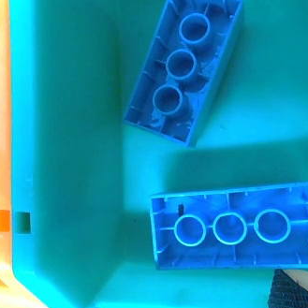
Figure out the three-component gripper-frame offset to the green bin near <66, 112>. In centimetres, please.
left 2.2 / up 2.8 / forward 5.6
